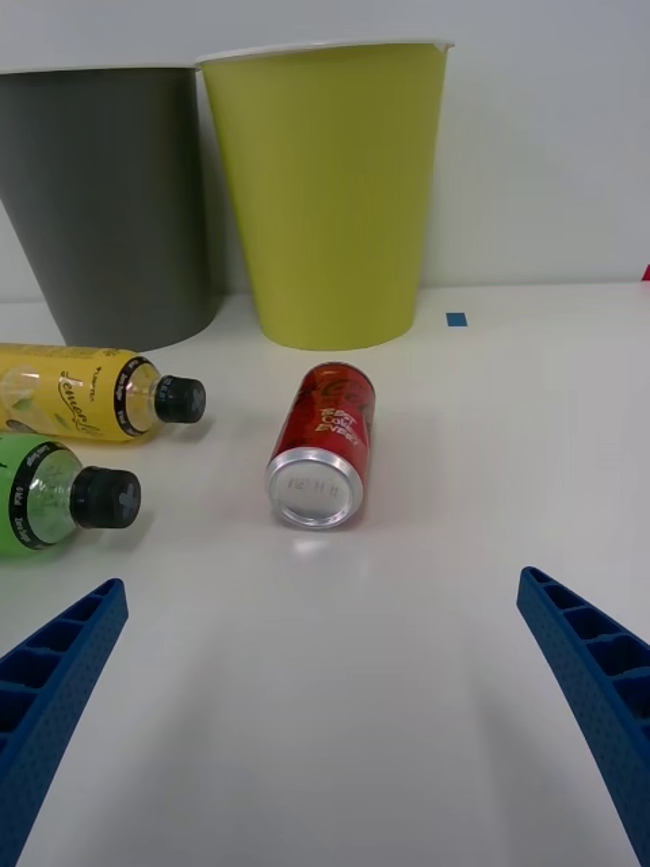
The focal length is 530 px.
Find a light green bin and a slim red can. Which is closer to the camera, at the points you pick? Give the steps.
Light green bin: at (333, 188), depth ~ 40.5 cm
Slim red can: at (321, 442), depth ~ 26.9 cm
Comparison: 26.9 < 40.5
Answer: slim red can
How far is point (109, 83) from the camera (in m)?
0.377
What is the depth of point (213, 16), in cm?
48.5
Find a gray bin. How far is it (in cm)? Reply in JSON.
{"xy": [114, 203], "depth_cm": 43.1}
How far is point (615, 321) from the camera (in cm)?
51.0
